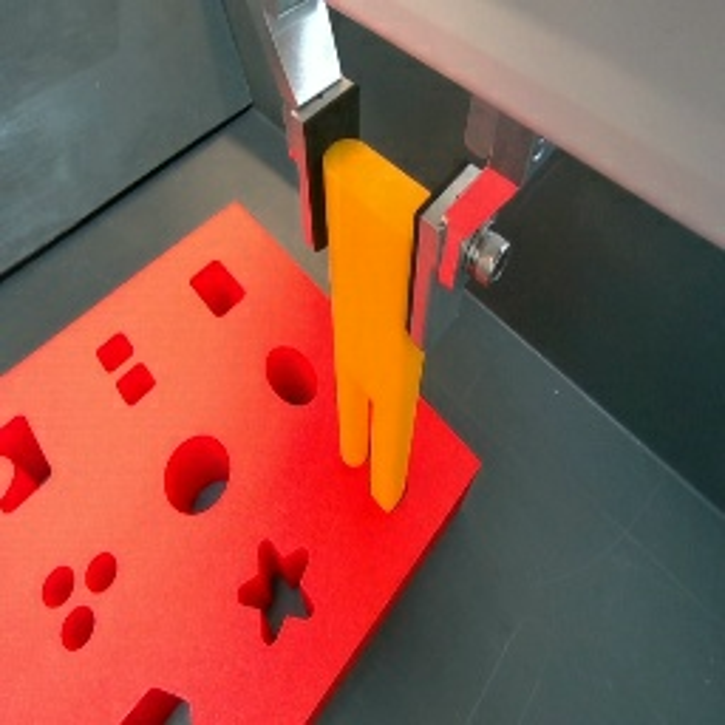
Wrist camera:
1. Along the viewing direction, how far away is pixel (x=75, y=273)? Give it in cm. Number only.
36.3
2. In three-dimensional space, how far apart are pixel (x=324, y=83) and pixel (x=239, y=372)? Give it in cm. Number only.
16.6
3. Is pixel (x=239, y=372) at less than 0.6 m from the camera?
Yep.
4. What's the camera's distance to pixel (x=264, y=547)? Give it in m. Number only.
0.231
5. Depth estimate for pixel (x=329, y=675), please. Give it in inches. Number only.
8.0
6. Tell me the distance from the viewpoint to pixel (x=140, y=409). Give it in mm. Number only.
257
